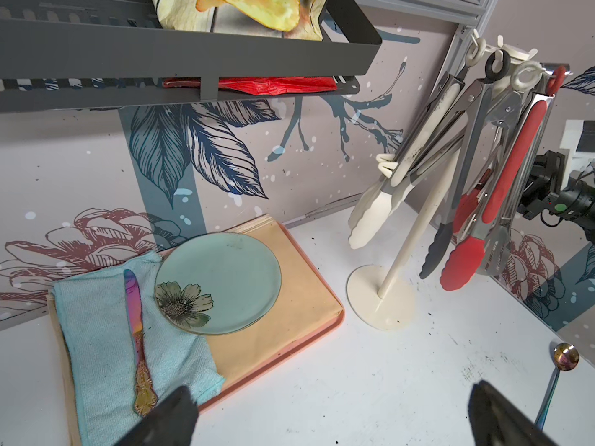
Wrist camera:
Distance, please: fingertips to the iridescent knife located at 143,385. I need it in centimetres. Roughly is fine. My estimate: 38 centimetres.
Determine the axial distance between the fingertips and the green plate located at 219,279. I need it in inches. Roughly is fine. 13 inches along the approach axis.
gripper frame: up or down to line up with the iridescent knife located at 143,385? Move down.
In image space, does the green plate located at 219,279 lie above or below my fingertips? In the shot, the green plate located at 219,279 is above the fingertips.
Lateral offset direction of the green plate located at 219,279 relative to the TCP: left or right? Should be left.
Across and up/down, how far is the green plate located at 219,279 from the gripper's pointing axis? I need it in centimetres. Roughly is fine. It's 19 centimetres left and 19 centimetres down in the gripper's frame.
